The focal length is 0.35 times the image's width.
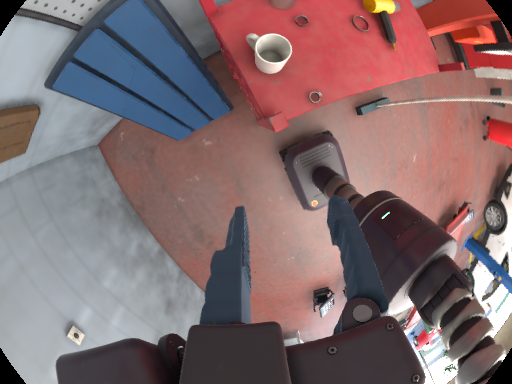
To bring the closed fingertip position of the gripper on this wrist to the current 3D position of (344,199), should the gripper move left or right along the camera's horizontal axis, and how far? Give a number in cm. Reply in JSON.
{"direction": "right", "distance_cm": 10.2}

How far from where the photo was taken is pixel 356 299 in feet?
0.25

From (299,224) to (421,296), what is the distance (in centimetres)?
132.4

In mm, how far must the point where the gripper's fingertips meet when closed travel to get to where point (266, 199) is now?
1271

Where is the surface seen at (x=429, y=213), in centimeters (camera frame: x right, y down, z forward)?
(232.5, 28.8, 161.0)

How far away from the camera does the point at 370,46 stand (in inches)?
13.79

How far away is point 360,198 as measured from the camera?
727mm

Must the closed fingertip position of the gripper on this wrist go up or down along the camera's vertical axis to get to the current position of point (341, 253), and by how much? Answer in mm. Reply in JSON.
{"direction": "down", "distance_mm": 22}

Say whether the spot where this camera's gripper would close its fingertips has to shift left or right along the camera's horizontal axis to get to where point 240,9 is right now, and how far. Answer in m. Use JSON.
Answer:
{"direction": "left", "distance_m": 0.034}

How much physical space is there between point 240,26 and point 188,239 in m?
1.67

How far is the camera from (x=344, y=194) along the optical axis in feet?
2.62

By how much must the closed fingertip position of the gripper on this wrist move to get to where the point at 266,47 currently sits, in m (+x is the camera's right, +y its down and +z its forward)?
(0.036, -0.396, 0.153)

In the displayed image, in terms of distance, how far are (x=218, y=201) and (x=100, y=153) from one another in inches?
50.15

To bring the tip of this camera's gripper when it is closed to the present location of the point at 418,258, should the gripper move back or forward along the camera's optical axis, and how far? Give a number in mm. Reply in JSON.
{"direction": "forward", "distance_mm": 76}

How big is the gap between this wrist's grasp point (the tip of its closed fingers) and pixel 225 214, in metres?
1.34

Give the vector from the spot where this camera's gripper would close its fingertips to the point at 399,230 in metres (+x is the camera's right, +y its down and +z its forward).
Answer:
(0.396, 0.073, 0.169)

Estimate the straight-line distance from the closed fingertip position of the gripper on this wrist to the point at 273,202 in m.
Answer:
1.29

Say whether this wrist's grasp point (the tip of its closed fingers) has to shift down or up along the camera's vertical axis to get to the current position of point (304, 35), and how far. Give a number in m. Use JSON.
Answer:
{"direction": "up", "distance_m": 0.463}

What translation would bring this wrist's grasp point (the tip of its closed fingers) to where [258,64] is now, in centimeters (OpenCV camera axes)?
(1.6, -33.6, 15.7)

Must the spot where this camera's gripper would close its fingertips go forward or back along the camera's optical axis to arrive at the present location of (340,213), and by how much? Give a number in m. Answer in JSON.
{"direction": "back", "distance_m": 0.046}
